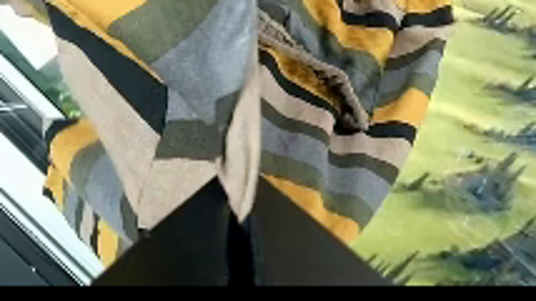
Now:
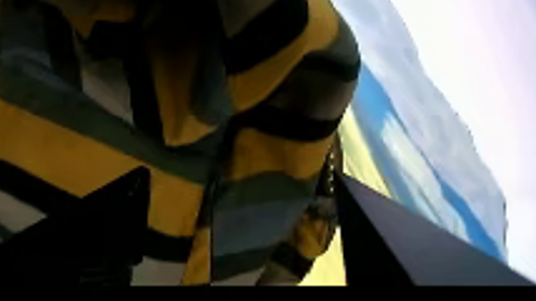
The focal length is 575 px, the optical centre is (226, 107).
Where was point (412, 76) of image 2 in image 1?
out of view
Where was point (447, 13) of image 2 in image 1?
out of view
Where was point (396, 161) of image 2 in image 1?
out of view
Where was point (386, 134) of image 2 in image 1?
out of view
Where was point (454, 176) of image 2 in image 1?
out of view
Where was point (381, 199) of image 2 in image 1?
on the gripper
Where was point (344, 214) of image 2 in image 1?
on the gripper
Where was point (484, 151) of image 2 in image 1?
out of view
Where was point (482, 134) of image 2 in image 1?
out of view
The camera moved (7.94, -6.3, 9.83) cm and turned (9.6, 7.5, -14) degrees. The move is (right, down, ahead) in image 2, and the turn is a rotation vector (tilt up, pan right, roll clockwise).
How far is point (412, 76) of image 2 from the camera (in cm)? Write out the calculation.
Match in image 1: out of view, so can't triangulate
Depth by eye ≈ 43.9 cm
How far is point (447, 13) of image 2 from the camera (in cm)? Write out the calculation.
Match in image 1: out of view, so can't triangulate
Depth by eye ≈ 45.3 cm
